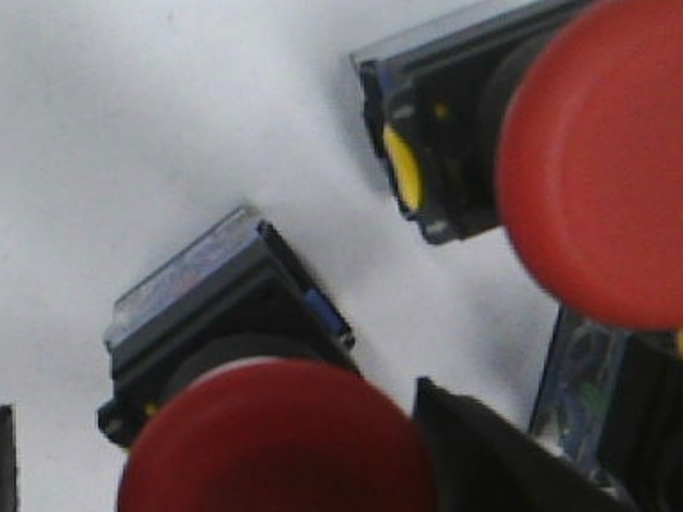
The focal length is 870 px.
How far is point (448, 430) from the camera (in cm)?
11.4
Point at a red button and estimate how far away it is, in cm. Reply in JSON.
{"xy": [279, 491], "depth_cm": 10.0}
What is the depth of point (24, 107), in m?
0.161
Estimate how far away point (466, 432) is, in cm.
10.9
